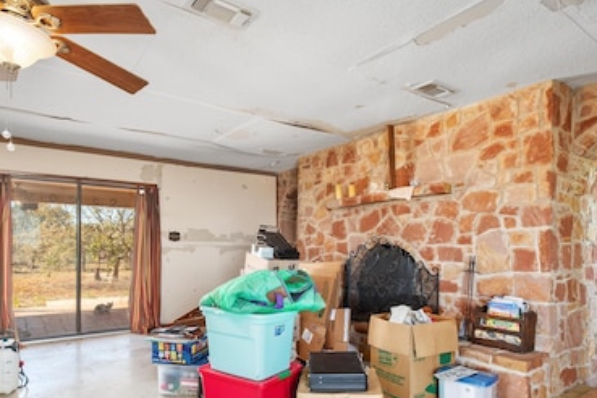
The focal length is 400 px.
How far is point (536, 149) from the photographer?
3.23 meters

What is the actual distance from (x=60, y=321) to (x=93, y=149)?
2924 millimetres

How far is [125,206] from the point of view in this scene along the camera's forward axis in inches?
285

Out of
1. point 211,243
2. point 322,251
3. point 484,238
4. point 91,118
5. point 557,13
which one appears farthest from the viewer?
point 211,243

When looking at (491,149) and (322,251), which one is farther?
(322,251)

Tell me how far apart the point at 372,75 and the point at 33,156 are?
14.3 feet

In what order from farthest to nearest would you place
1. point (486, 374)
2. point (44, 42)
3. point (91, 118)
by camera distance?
point (91, 118) > point (486, 374) > point (44, 42)

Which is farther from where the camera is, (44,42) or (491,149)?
(491,149)

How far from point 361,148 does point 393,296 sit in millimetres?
1810

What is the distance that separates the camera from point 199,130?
4597mm

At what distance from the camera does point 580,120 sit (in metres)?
3.39

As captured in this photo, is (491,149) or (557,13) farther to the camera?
(491,149)

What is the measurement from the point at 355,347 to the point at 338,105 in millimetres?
2485

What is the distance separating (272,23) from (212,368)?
2198 millimetres

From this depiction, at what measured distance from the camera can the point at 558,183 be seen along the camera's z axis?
3.20m

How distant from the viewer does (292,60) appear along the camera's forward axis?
9.54 ft

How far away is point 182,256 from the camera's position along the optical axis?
19.7 ft

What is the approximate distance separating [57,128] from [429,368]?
4582 millimetres

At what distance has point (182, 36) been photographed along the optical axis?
259cm

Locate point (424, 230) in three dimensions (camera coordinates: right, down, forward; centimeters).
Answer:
(126, 34, 398)

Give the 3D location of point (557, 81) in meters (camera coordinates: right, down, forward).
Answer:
(2.00, -0.88, 3.21)

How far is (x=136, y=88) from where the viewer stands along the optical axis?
2.56m

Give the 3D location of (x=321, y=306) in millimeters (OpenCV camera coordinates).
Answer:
(157, 756, 2685)
